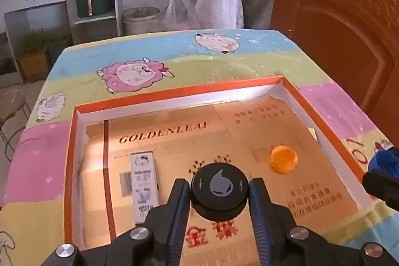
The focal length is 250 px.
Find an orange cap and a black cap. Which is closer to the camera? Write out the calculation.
Orange cap: at (283, 159), depth ≈ 26.3 cm
Black cap: at (220, 192), depth ≈ 11.6 cm
Depths: 11.6 < 26.3
Answer: black cap
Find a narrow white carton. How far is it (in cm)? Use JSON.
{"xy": [142, 187], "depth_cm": 22.1}
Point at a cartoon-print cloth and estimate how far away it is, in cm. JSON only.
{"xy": [32, 162], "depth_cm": 24.0}
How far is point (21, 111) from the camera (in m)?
1.192
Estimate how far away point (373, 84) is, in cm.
60.0
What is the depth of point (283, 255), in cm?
7.1
